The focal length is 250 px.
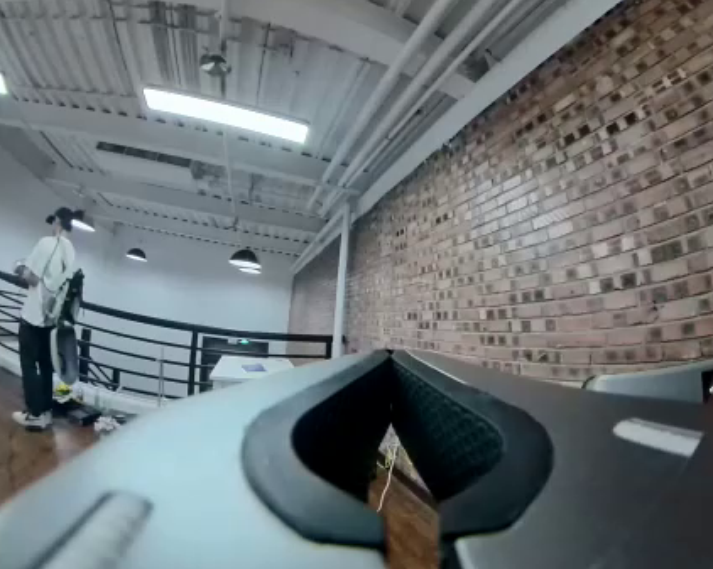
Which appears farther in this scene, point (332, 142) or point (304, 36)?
point (332, 142)

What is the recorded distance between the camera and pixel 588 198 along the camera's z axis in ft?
2.215

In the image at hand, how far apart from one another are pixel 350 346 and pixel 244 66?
9.315 feet

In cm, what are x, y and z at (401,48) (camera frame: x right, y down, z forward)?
(21.6, -130.7, 102.8)

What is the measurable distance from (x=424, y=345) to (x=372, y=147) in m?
1.591

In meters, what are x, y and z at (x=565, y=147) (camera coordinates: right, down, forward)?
(0.852, -0.530, 0.735)

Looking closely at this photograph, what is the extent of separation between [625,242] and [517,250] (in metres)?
0.459

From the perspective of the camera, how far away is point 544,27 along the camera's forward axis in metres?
0.670

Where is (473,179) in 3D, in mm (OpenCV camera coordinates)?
(659, -577, 1252)

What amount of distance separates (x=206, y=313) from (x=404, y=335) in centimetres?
601.2

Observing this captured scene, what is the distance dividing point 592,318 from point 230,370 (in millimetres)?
2040

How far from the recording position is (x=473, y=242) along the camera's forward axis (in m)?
1.248

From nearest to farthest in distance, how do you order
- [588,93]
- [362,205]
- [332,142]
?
[588,93] → [332,142] → [362,205]

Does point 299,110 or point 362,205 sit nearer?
point 299,110

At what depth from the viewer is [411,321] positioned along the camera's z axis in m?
1.764

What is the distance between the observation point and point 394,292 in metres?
2.034

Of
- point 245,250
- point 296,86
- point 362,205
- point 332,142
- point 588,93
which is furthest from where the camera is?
point 245,250

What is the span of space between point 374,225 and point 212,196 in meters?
3.201

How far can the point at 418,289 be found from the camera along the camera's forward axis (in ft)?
5.627

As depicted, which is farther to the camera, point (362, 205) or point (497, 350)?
point (362, 205)

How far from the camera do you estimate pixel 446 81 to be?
47.82 inches

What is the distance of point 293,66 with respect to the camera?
1.516 meters

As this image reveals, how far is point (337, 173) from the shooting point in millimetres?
2905
